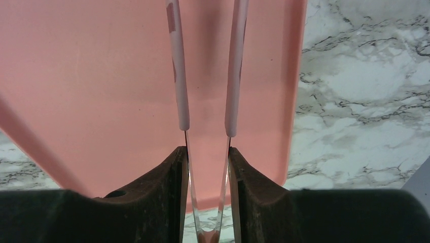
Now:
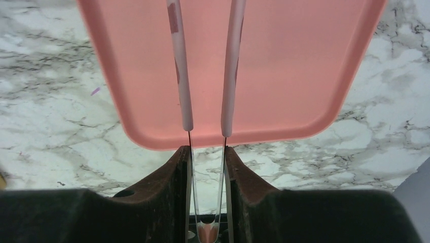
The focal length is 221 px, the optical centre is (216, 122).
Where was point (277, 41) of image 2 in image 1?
[207, 136]
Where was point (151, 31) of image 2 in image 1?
[93, 146]
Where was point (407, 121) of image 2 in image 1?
[365, 167]
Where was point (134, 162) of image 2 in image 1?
hidden
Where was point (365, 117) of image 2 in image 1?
[319, 170]
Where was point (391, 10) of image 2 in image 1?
[310, 96]
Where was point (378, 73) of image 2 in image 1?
[317, 139]
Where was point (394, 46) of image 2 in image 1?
[325, 118]
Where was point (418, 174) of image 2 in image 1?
hidden
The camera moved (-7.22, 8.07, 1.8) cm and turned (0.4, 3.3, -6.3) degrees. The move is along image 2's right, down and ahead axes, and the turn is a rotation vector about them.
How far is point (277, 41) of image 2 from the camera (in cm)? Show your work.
In image 1: (207, 136)
Lens distortion: small
With the camera's turn undone = (207, 136) rotated by (-0.4, -3.3, 6.3) degrees = (193, 136)
Shift in y = 136 − 41 = 95 px
Pixels from centre = 136 − 122 = 14 px
Depth = (focal length × move down − pixels from centre × move ahead) ÷ shift = (221 × 8.07 − 14 × 1.8) ÷ 95 = (1783.47 − 25.2) ÷ 95 = 1758.27 ÷ 95 = 18.5 cm
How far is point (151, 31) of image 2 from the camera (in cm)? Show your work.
In image 1: (93, 146)
Lens distortion: small
With the camera's turn undone = (93, 146) rotated by (-0.4, -3.3, 6.3) degrees = (74, 134)
Shift in y = 134 − 31 = 103 px
Pixels from centre = 134 − 122 = 12 px
Depth = (focal length × move down − pixels from centre × move ahead) ÷ shift = (221 × 8.07 − 12 × 1.8) ÷ 103 = (1783.47 − 21.6) ÷ 103 = 1761.87 ÷ 103 = 17.1 cm
